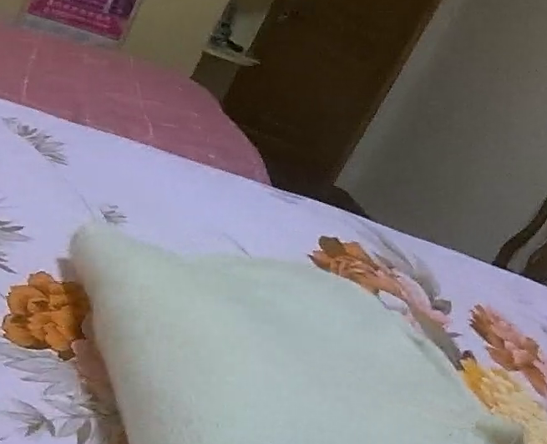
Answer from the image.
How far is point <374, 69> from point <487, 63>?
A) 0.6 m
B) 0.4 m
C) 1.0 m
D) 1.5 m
A)
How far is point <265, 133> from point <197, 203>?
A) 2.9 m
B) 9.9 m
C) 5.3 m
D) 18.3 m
A)
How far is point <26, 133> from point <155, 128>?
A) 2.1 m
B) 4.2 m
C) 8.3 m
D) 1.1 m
D)
